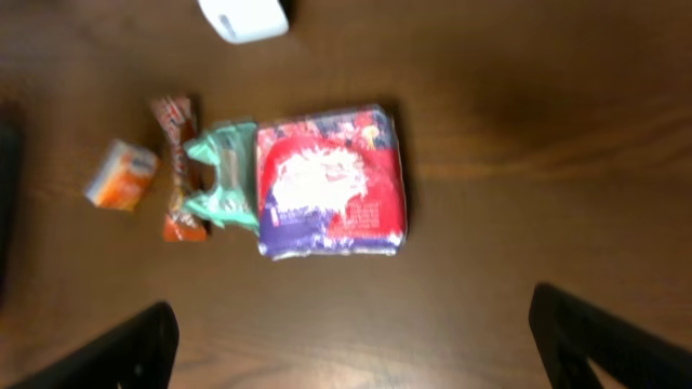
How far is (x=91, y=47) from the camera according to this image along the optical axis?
50.3 centimetres

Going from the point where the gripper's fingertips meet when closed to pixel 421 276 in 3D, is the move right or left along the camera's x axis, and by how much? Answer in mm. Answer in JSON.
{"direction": "right", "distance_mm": 73}

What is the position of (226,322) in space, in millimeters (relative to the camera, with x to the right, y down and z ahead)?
(-124, 138, 372)

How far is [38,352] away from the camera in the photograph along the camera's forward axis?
437mm

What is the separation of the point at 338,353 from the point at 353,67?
0.294m

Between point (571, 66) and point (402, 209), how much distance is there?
0.208 m

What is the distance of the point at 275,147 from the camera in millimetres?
324

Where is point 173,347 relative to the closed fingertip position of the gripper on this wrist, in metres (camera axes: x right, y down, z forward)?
(-0.046, 0.007, 0.000)

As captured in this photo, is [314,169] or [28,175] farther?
[28,175]

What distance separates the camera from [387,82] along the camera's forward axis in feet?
1.205

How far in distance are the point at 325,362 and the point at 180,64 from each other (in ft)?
1.310

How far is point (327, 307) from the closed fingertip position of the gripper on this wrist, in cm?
26.2

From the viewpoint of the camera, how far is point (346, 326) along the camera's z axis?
336 mm

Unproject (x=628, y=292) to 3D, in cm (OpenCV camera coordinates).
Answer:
(22.9, 8.0, 27.9)

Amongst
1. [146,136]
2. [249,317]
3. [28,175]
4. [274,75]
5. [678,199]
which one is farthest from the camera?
[28,175]

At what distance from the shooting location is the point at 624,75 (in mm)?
307

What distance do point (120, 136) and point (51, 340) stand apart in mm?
270

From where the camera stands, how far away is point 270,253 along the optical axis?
0.317m

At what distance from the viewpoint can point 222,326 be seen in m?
0.372

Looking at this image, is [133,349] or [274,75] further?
[274,75]

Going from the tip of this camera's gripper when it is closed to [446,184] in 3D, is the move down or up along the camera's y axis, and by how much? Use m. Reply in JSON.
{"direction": "up", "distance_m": 0.043}

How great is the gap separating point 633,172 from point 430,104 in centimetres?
18.1

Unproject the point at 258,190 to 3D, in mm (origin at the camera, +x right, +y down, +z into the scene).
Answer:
(-78, -2, 326)

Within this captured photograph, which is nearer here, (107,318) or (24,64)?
(107,318)

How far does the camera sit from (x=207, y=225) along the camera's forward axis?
398 mm

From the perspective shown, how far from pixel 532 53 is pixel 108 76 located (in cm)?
53.0

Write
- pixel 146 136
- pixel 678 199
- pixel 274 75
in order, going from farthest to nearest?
1. pixel 146 136
2. pixel 274 75
3. pixel 678 199
